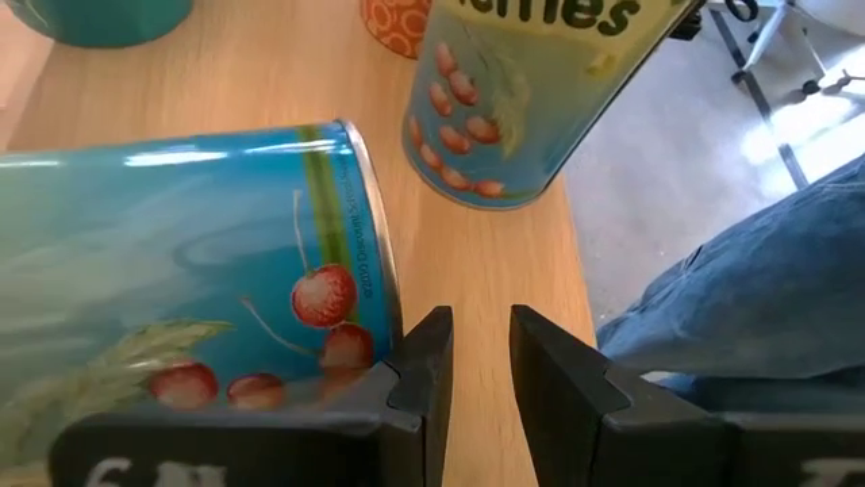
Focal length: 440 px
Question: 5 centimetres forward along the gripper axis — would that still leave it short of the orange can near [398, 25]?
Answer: yes

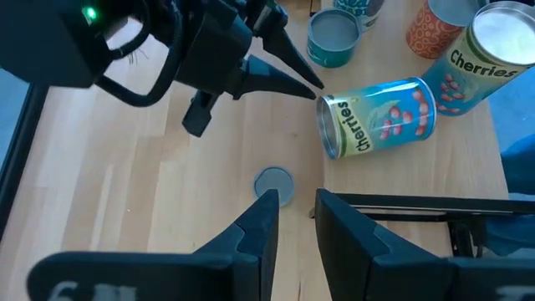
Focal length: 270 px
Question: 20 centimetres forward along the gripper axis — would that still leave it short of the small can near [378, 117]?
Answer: no

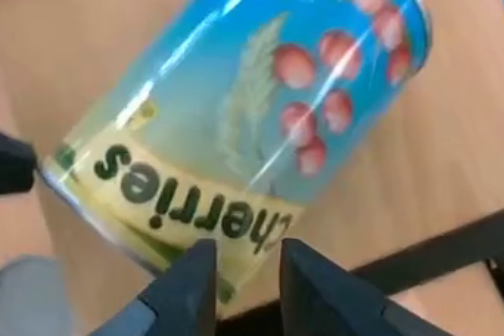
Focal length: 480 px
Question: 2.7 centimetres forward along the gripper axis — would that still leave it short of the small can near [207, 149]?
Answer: no

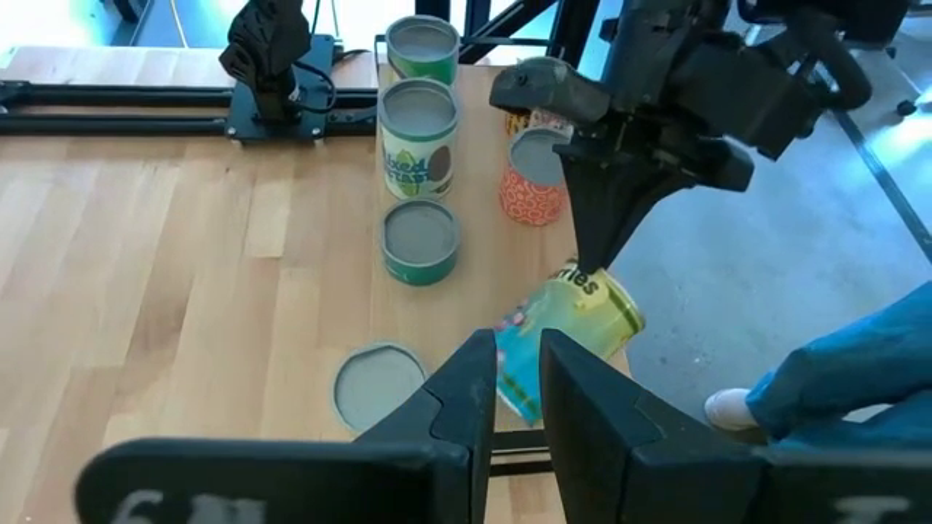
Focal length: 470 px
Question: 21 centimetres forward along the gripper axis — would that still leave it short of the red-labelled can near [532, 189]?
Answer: yes

